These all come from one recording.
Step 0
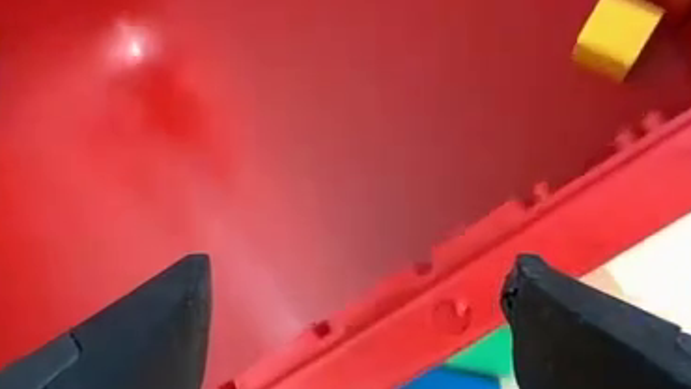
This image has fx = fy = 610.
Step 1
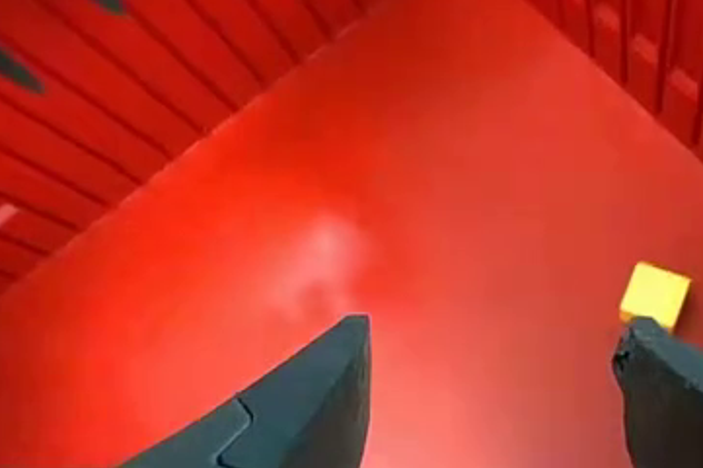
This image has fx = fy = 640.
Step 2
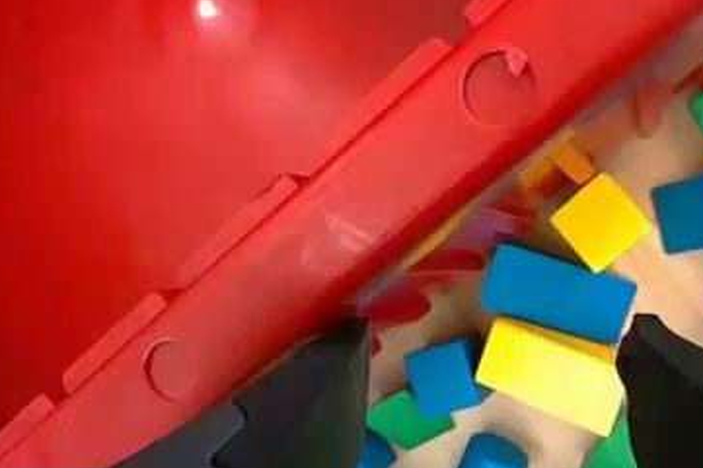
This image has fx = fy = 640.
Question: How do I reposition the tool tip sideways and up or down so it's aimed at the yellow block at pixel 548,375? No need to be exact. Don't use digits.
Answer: right three centimetres / down nine centimetres

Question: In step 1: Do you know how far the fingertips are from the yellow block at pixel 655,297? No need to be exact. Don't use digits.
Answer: nineteen centimetres

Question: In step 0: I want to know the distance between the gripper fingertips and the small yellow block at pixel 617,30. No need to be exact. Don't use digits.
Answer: twenty-six centimetres

